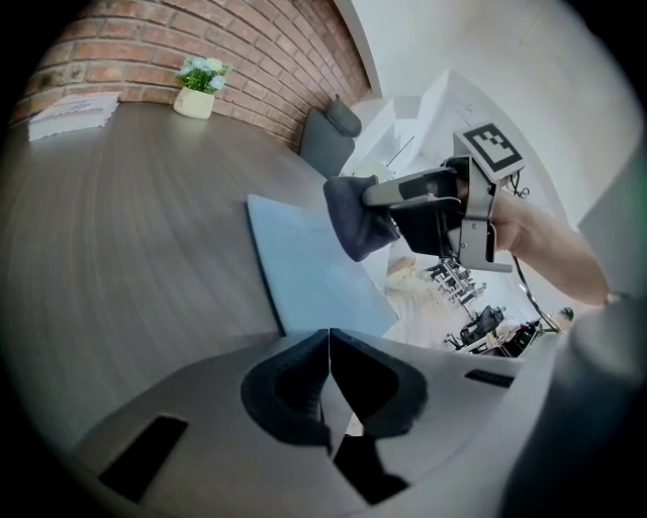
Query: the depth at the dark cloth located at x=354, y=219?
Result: 17.5 centimeters
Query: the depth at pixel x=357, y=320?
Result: 15.1 centimeters
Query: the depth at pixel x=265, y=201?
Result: 18.9 centimeters
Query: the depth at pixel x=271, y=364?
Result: 6.3 centimeters
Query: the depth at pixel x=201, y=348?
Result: 6.8 centimeters
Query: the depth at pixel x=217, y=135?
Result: 26.7 centimeters
